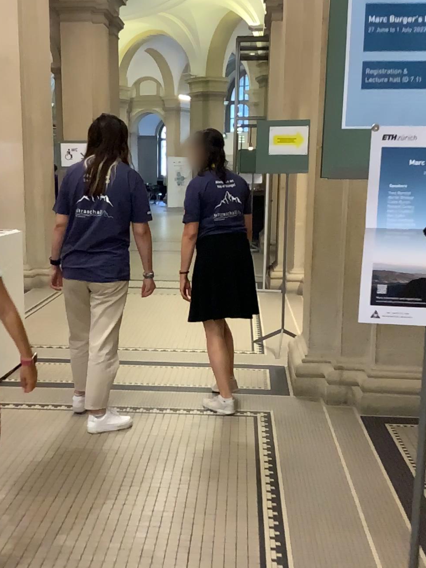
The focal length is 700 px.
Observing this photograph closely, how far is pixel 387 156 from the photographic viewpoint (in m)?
1.49

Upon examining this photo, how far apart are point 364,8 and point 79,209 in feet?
7.86

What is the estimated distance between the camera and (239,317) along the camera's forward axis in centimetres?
413

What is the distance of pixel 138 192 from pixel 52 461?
1454 mm

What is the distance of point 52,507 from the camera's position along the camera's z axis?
116 inches

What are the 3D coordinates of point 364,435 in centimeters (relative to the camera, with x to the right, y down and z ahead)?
(82, 82, 382)

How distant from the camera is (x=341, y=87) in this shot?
1468 mm

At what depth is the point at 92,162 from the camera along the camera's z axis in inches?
144

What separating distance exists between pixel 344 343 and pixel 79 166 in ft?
6.62

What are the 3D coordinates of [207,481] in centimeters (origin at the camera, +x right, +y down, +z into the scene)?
(-3, 91, 324)

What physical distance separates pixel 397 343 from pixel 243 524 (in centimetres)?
185

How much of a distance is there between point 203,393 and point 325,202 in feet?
4.73

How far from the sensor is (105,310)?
12.4 feet

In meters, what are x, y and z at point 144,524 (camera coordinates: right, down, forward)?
(-0.28, 0.98, 2.83)

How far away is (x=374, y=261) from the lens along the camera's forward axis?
151 centimetres

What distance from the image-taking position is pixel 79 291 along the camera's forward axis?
364 cm

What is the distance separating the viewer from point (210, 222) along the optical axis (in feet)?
13.4
